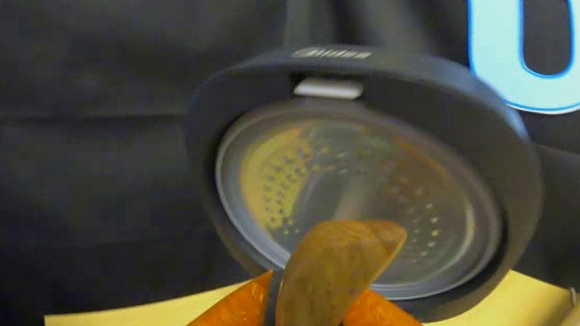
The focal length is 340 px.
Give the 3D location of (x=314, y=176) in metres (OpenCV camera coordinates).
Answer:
(0.016, 0.010, 0.222)

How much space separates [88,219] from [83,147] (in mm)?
231

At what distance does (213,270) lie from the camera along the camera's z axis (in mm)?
1082

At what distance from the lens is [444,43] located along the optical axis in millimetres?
632

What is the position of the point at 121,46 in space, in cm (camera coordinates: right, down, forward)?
(-44.2, -32.9, 72.3)

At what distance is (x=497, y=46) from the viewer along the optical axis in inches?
20.97

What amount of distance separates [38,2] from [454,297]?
990 mm

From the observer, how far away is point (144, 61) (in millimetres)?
774

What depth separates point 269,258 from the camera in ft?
0.950

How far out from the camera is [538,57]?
469 mm

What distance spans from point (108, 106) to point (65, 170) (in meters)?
0.227

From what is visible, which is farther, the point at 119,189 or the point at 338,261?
the point at 119,189

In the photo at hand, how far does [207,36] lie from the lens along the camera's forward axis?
0.855 metres

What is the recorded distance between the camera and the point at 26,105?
611mm

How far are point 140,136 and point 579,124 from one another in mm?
1018

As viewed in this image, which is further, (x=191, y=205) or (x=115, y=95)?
(x=191, y=205)

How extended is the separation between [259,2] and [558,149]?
93.3 cm

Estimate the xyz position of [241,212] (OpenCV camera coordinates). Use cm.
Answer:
(-4.2, 4.8, 27.7)

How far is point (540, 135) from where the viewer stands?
490 millimetres

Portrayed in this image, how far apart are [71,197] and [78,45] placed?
45.1cm

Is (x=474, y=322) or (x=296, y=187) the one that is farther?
(x=474, y=322)

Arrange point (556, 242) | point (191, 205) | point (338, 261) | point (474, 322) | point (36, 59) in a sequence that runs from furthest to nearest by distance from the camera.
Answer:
point (191, 205) → point (36, 59) → point (556, 242) → point (474, 322) → point (338, 261)

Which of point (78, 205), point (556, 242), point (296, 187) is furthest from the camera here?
point (78, 205)
